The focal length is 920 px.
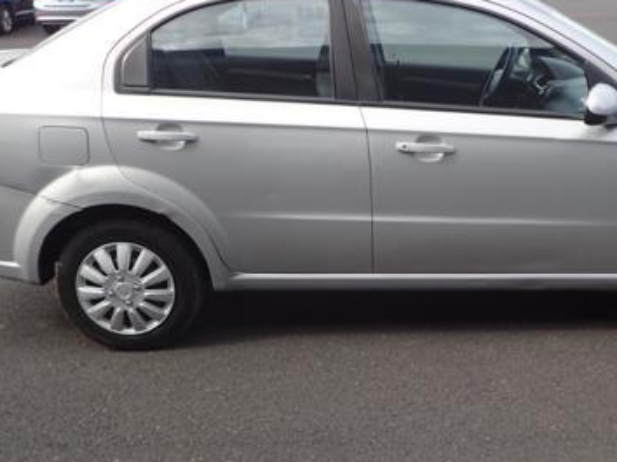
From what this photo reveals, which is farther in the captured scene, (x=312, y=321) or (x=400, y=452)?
(x=312, y=321)

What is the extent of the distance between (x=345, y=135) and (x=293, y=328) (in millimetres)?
1149

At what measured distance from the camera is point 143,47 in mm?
4410

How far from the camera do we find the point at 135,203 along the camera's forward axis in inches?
172

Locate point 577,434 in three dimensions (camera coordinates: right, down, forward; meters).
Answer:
(1.09, 0.83, 3.66)

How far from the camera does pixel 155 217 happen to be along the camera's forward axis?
4.48 metres

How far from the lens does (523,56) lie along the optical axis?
4.39 meters

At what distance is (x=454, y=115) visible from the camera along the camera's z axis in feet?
14.0

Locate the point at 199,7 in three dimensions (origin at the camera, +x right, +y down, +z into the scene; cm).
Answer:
(-51, -105, 442)

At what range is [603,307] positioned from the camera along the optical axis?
496 cm

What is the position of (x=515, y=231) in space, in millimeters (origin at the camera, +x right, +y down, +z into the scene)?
(985, 0, 4347)

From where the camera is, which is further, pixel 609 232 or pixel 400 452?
pixel 609 232

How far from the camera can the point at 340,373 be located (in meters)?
4.30

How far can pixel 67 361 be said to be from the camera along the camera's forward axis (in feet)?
15.0

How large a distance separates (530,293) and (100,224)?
239 centimetres

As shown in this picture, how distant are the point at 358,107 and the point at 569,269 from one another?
130 centimetres

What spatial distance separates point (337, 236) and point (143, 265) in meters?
0.93

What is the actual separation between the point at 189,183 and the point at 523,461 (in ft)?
6.46

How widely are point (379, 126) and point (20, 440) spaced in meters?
2.03

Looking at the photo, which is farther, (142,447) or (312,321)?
(312,321)

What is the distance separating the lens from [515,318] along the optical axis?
4864 millimetres
